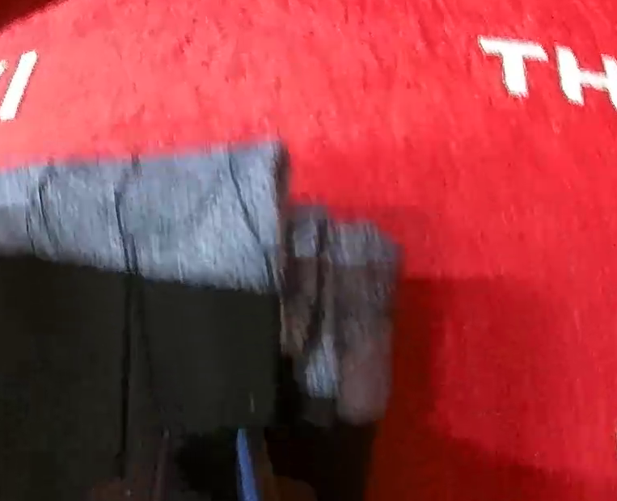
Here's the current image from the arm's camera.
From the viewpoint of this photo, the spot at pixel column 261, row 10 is 21.6 cm away.
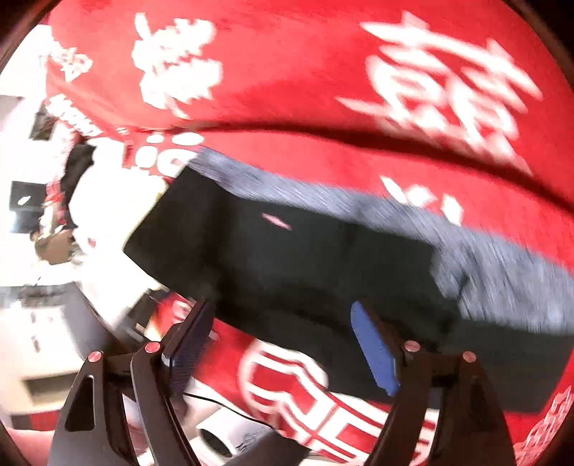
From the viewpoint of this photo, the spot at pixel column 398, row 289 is 18.8 cm away.
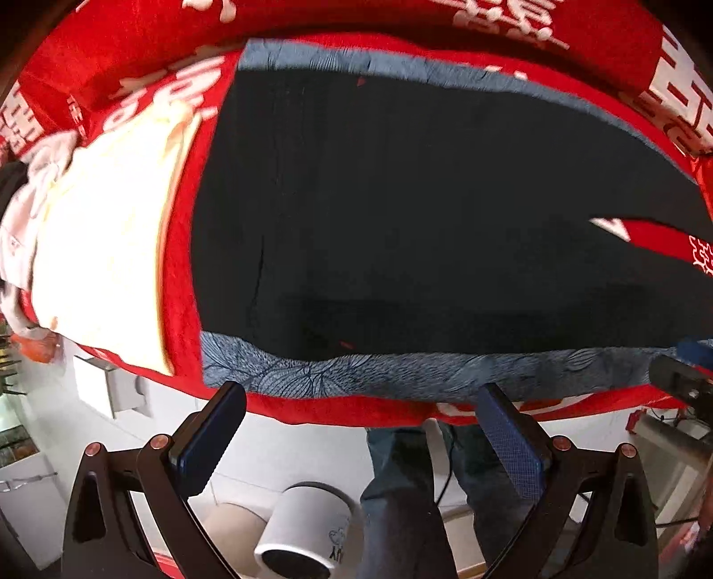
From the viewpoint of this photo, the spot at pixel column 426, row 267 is 17.7 cm away.
